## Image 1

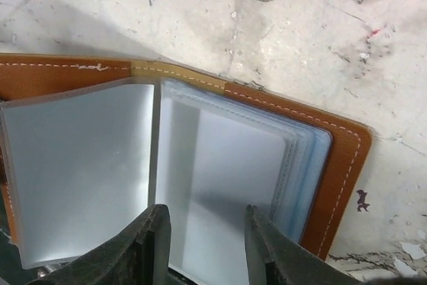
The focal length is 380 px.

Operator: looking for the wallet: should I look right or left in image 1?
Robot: left
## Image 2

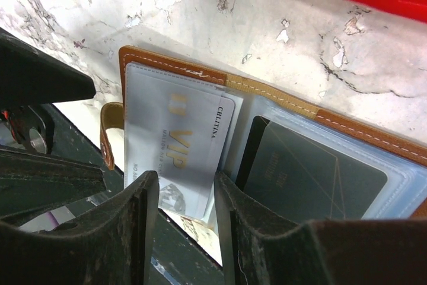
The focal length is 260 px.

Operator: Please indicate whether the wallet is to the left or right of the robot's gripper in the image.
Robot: right
